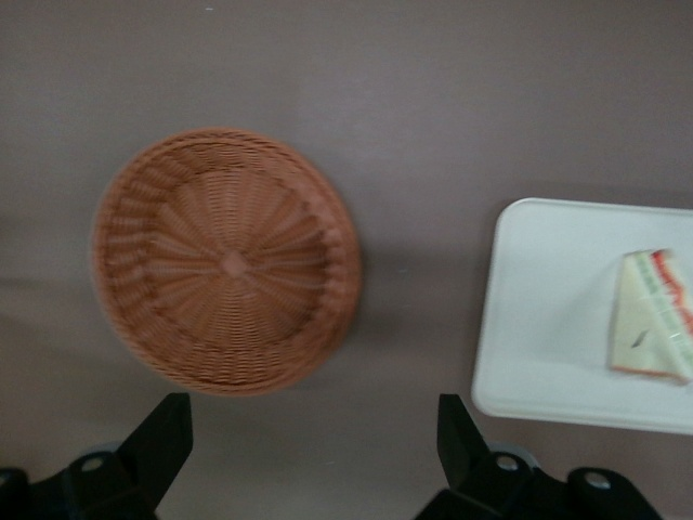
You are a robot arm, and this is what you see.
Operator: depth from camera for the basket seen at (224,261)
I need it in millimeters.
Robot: 492 millimeters from the camera.
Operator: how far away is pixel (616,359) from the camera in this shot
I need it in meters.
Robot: Close to 0.498 meters.
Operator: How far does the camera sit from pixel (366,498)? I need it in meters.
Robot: I'd estimate 0.559 meters.
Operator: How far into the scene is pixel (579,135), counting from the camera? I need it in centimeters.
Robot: 45.6 centimeters.
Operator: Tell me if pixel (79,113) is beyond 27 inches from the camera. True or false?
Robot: false
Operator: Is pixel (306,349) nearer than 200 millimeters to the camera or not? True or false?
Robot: false
